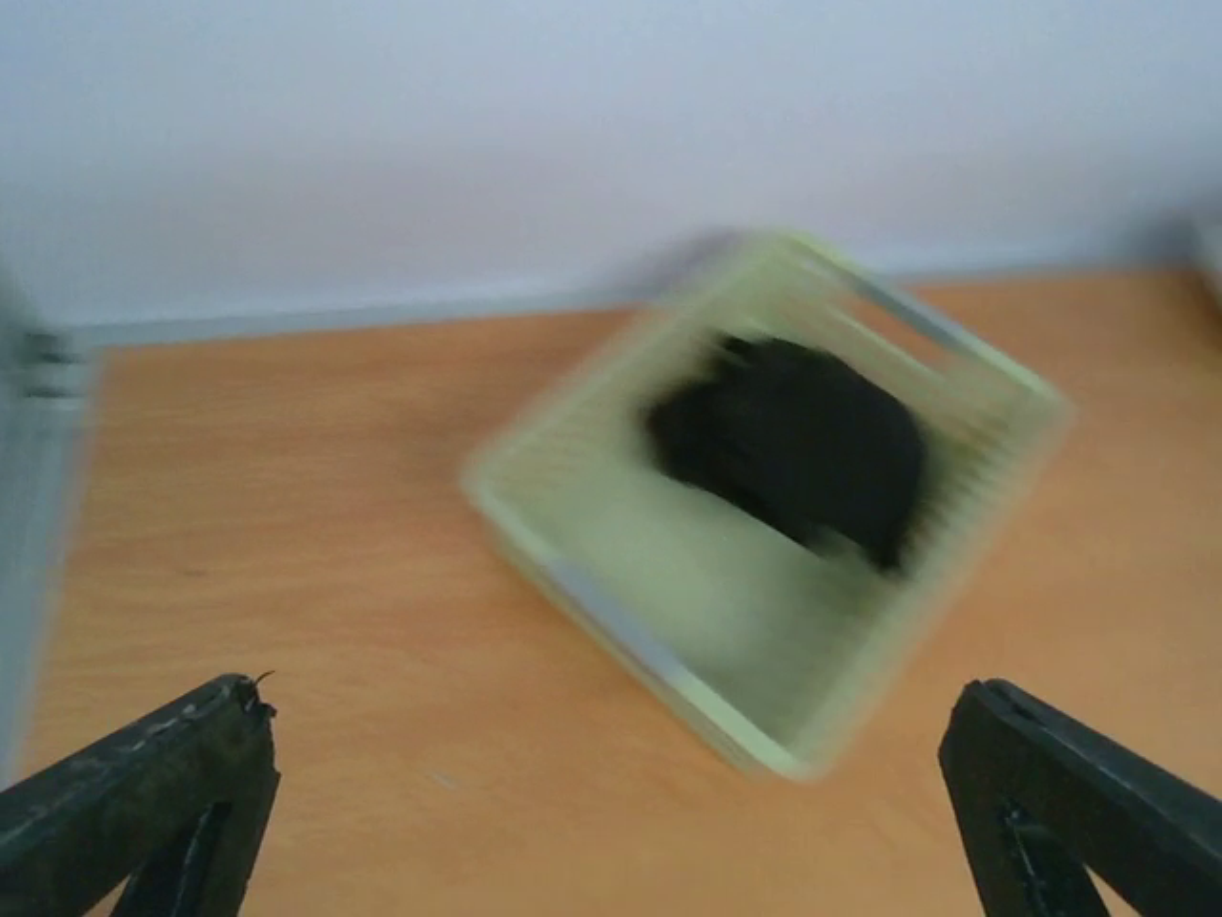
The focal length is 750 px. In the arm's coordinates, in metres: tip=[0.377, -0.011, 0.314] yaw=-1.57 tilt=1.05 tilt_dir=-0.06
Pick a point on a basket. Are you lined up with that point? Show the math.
Basket: at (770, 640)
Spot straight below the gripper: (531, 889)
Gap right in the image: about 0.125 m
Gap up in the image: about 0.125 m
Image right, in the arm's axes = (cos(yaw), sin(yaw)) = (cos(-1.57), sin(-1.57)) = (0.001, -1.000)
Image up, in the arm's axes = (-sin(yaw), cos(yaw)) = (1.000, 0.001)
Move = gap right * image right + gap up * image up = 0.125 * (0.001, -1.000) + 0.125 * (1.000, 0.001) = (0.125, -0.125) m
Goal = tip + move = (0.377, -0.011) + (0.125, -0.125) = (0.502, -0.136) m
Length of the move = sqrt(0.125^2 + (-0.125)^2) = 0.177 m
Lined up (within 0.02 m)? 0.177 >= 0.02, so no
